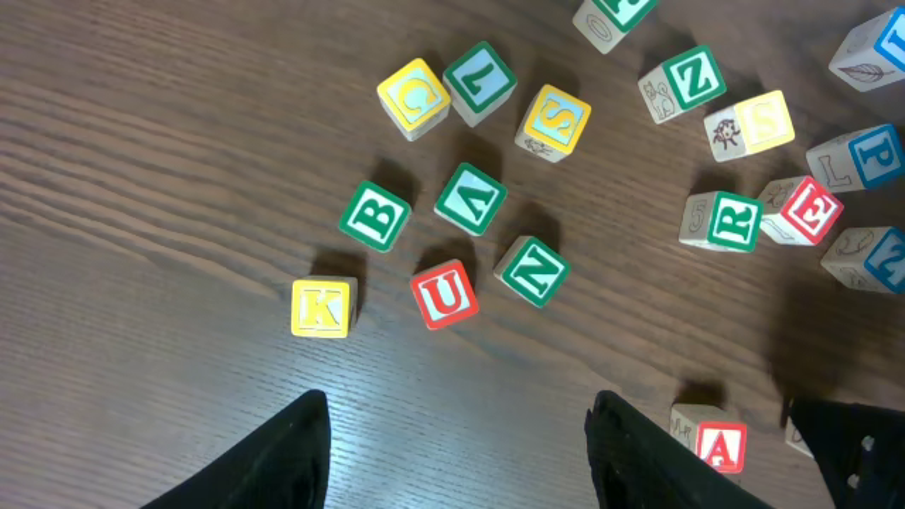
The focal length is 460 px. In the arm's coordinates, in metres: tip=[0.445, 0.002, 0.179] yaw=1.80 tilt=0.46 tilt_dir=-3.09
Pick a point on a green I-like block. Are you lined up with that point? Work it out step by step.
Green I-like block: at (480, 79)
Where the gripper would land: (429, 315)
Offset right in the image ≈ 0.026 m
Offset up in the image ≈ 0.128 m
Image right, in the arm's axes = (cos(yaw), sin(yaw)) = (cos(1.80), sin(1.80)) = (-0.227, 0.974)
Image up, in the arm's axes = (-sin(yaw), cos(yaw)) = (-0.974, -0.227)
Move = offset right × image right + offset up × image up = 0.026 × (-0.227, 0.974) + 0.128 × (-0.974, -0.227) = (-0.131, -0.004) m
New position = tip + move = (0.445, 0.002) + (-0.131, -0.004) = (0.314, -0.002) m
Length of the move = √((-0.131)² + (-0.004)²) = 0.131 m
Lined up (within 0.02 m)? 0.131 ≥ 0.02, so no
